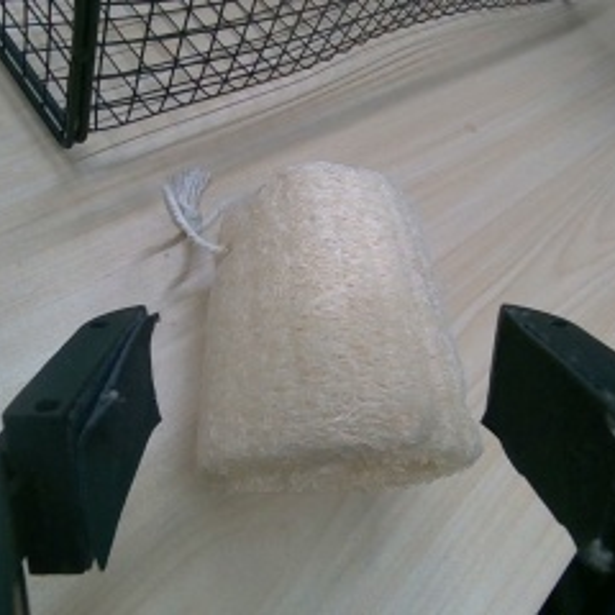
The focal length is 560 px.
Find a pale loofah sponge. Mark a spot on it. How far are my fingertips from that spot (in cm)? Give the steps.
Where the fingertips would meet: at (316, 344), depth: about 11.4 cm
Pale loofah sponge: at (334, 413), depth: about 11.0 cm
Ahead = object depth - fingertip depth = 11.0 - 11.4 = -0.4 cm
Right of the fingertips: about 0.3 cm
Down from the fingertips: about 1.3 cm
Distance = sqrt(ahead^2 + right^2 + down^2) = sqrt((-0.4)^2 + 0.3^2 + 1.3^2) = 1.4 cm
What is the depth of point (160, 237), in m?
0.185
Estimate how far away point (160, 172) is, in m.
0.196
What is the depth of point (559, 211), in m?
0.268
